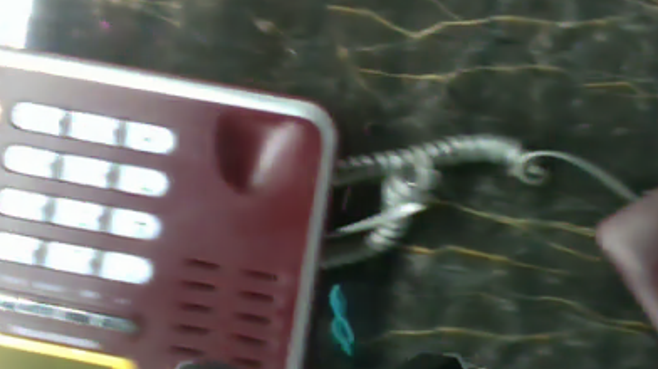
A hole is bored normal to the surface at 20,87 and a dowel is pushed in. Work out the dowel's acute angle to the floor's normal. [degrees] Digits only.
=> 7
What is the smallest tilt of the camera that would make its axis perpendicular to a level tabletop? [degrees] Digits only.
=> 6
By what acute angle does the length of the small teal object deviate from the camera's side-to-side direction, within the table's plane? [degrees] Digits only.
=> 76
